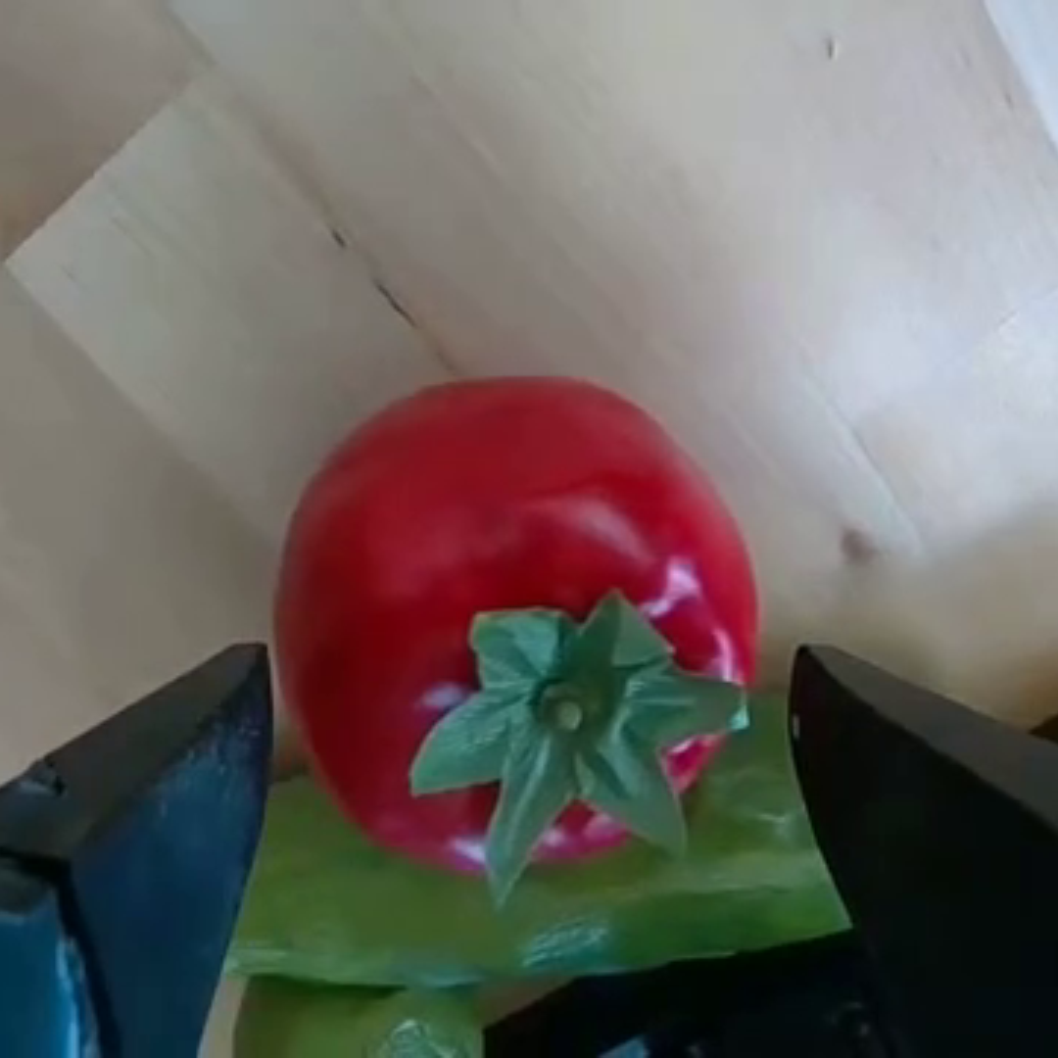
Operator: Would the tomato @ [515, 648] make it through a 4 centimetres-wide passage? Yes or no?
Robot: No.
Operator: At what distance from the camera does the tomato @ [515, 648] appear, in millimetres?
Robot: 107
